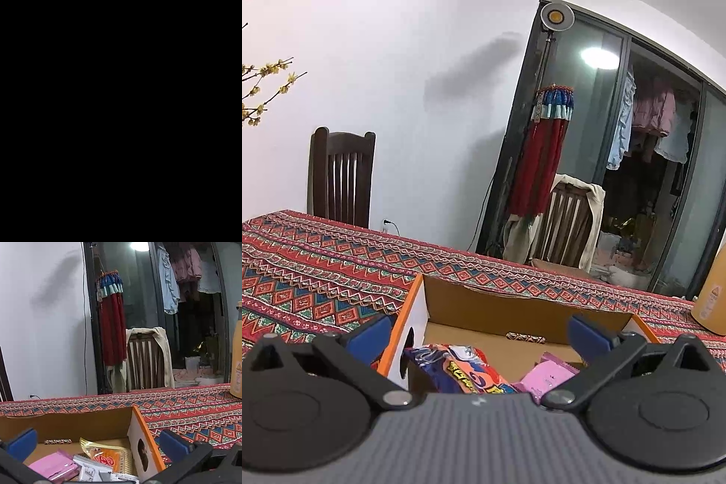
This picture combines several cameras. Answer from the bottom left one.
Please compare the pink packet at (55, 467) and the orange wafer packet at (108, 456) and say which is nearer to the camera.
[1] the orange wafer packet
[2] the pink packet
2
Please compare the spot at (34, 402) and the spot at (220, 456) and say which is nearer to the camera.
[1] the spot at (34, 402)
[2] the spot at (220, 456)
2
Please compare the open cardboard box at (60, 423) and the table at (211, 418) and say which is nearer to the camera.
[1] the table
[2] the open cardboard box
2
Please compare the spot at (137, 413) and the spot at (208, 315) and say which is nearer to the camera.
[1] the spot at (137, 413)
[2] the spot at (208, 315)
1
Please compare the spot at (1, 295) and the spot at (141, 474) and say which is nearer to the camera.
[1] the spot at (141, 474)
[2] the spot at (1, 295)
1
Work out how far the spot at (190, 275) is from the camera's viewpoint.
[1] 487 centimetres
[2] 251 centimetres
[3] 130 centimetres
2
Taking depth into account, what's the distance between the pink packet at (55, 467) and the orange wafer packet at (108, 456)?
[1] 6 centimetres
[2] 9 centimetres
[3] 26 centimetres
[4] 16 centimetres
2
